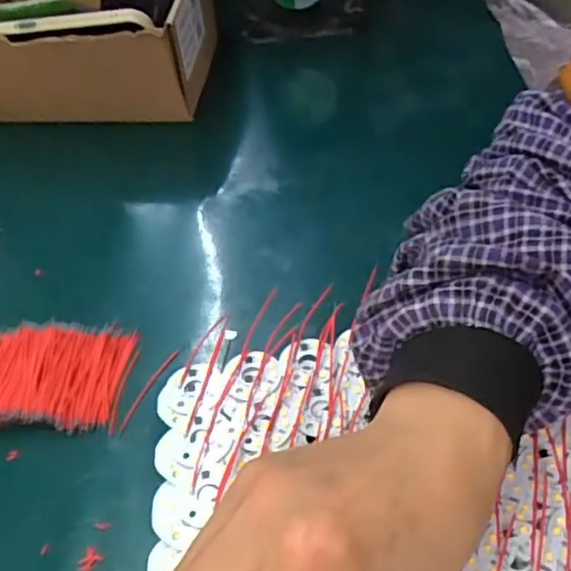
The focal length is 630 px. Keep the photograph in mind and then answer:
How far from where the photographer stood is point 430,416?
0.23m

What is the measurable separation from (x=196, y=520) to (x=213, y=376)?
7.9 centimetres

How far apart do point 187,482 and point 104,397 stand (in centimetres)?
8.9

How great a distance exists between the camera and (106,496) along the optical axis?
0.32m

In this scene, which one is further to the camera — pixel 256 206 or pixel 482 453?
pixel 256 206

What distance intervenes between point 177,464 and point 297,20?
1.496ft

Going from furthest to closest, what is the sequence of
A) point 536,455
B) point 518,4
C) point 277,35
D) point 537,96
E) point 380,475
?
point 518,4
point 277,35
point 537,96
point 536,455
point 380,475

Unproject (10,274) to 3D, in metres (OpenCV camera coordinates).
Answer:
(-0.191, -0.007, 0.445)

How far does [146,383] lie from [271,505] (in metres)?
0.18

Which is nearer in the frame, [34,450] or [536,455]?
[536,455]

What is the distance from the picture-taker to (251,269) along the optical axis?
0.42 m

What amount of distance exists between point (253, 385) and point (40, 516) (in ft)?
0.41

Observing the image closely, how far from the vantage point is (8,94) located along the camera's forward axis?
533 mm

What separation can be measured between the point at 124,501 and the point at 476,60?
0.60 metres

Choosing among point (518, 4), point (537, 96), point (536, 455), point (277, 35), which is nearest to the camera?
point (536, 455)

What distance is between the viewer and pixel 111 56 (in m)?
0.49

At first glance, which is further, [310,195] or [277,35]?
[277,35]

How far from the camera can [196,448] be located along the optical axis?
306 mm

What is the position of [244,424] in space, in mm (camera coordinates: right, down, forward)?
(-20, 70, 313)

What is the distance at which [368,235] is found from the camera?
1.457 feet

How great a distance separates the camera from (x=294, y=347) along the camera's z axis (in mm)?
342

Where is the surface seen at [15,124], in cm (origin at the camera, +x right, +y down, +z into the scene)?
(-23.3, -13.8, 56.4)

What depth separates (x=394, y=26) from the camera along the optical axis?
24.95 inches
